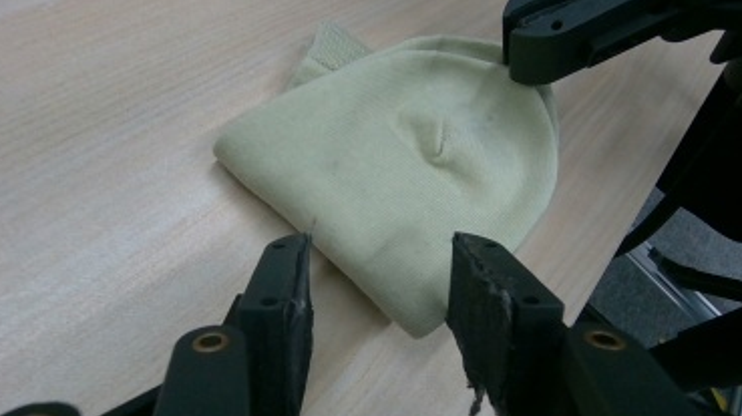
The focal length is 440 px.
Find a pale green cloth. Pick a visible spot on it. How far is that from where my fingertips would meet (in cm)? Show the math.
Where the fingertips would meet: at (385, 266), depth: about 11.4 cm
Pale green cloth: at (397, 153), depth: about 13.2 cm
Forward = object depth - fingertip depth = 13.2 - 11.4 = 1.8 cm
Right of the fingertips: about 0.5 cm
Down from the fingertips: about -3.3 cm
Distance = sqrt(forward^2 + right^2 + down^2) = sqrt(1.8^2 + 0.5^2 + (-3.3)^2) = 3.8 cm
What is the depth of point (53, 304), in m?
0.103
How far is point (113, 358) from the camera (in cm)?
10.3
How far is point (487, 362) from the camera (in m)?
0.081
